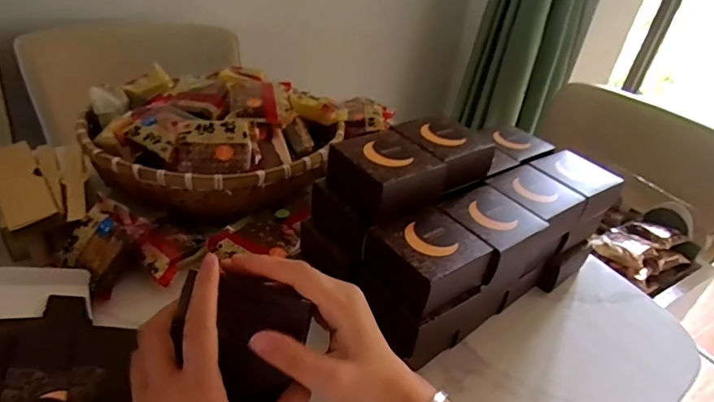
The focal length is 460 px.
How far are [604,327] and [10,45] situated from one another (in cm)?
107.9

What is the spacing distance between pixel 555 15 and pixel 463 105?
39.4cm

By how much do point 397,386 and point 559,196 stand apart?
313 mm

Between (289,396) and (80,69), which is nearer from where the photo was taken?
(289,396)

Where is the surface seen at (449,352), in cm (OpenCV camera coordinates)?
(9.8, 16.2, 49.1)

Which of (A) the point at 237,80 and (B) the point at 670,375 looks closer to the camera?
(B) the point at 670,375

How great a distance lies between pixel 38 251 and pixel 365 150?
377 millimetres

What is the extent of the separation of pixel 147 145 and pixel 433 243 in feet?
1.194

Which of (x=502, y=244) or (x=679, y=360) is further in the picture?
(x=679, y=360)

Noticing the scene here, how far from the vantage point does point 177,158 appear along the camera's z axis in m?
0.544

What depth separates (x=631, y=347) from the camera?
0.527 metres

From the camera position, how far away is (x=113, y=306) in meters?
0.488

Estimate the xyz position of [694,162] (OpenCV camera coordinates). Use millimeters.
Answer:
(603, -69, 823)

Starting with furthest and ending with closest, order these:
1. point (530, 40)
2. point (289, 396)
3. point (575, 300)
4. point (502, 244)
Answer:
point (530, 40), point (575, 300), point (502, 244), point (289, 396)

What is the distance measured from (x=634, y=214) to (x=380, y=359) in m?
0.790

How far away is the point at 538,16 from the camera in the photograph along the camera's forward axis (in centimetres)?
133.1

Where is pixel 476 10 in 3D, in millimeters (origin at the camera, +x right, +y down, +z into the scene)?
(427, -684, 1652)

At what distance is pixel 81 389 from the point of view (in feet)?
1.206

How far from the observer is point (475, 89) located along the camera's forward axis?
1526mm

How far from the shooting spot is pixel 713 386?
4.326 ft

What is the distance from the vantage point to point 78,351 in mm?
397

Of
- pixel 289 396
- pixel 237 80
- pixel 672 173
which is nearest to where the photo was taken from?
pixel 289 396

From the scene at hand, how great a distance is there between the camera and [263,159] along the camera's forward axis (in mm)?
584
